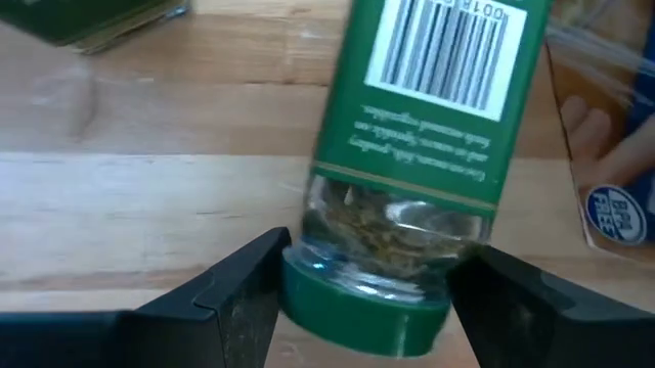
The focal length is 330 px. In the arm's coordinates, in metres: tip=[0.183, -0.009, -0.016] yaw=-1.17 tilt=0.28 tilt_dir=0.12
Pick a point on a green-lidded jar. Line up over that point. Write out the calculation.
Green-lidded jar: at (394, 204)
Going straight down, the gripper lands at: (365, 241)
Offset right in the image ≈ -0.001 m
Offset up in the image ≈ 0.018 m
Image right, in the arm's axes = (cos(yaw), sin(yaw)) = (cos(-1.17), sin(-1.17)) = (0.390, -0.921)
Image up, in the arm's axes = (-sin(yaw), cos(yaw)) = (0.921, 0.390)
Move = offset right * image right + offset up * image up = -0.001 * (0.390, -0.921) + 0.018 * (0.921, 0.390) = (0.016, 0.008) m
Goal = tip + move = (0.183, -0.009) + (0.016, 0.008) = (0.199, -0.001) m
Length of the move = sqrt(0.016^2 + 0.008^2) = 0.018 m
Lined up already (within 0.02 m)? 0.018 < 0.02, so yes
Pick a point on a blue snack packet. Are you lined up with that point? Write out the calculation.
Blue snack packet: at (605, 153)
Going straight down, the gripper lands at: (365, 241)
Offset right in the image ≈ 0.075 m
Offset up in the image ≈ 0.028 m
Image right, in the arm's axes = (cos(yaw), sin(yaw)) = (cos(-1.17), sin(-1.17)) = (0.390, -0.921)
Image up, in the arm's axes = (-sin(yaw), cos(yaw)) = (0.921, 0.390)
Move = offset right * image right + offset up * image up = 0.075 * (0.390, -0.921) + 0.028 * (0.921, 0.390) = (0.055, -0.058) m
Goal = tip + move = (0.183, -0.009) + (0.055, -0.058) = (0.238, -0.067) m
Length of the move = sqrt(0.055^2 + (-0.058)^2) = 0.080 m
Lined up (within 0.02 m)? 0.080 >= 0.02, so no
